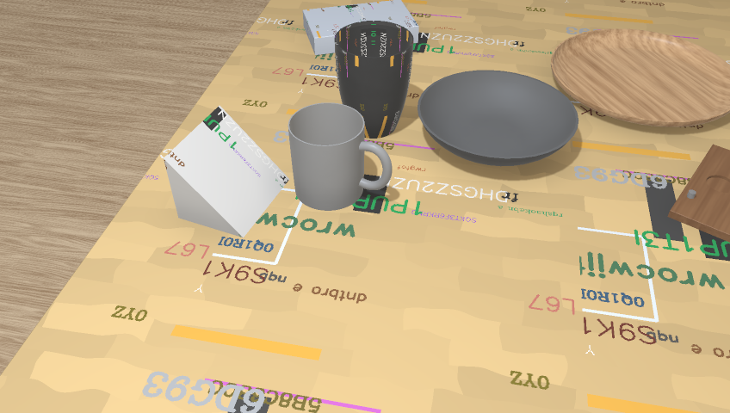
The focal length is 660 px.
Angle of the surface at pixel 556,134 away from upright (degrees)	50
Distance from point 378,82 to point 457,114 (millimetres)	140
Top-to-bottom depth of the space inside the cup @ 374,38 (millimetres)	114
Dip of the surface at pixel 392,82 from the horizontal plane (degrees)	87
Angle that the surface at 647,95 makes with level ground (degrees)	0
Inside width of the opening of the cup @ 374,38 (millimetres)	85
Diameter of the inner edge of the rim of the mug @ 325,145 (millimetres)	75
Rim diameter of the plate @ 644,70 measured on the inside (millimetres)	236
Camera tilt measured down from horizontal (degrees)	42
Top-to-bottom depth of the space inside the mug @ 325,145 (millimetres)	78
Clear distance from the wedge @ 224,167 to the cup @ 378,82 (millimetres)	110
